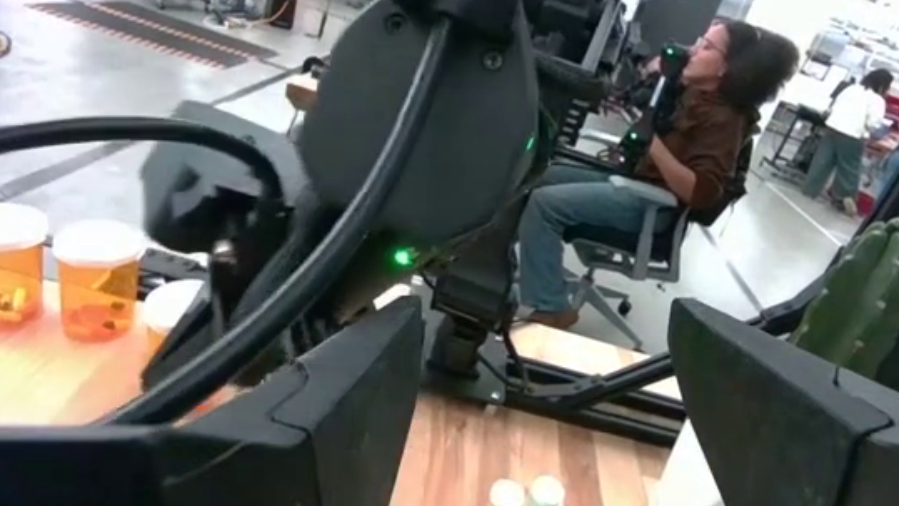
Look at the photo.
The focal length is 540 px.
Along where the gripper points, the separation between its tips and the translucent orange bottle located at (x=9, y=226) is 0.20 m.
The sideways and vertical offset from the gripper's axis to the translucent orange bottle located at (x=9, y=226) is 0.30 m left and 0.05 m down.
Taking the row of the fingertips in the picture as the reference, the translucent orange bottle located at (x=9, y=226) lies above it.
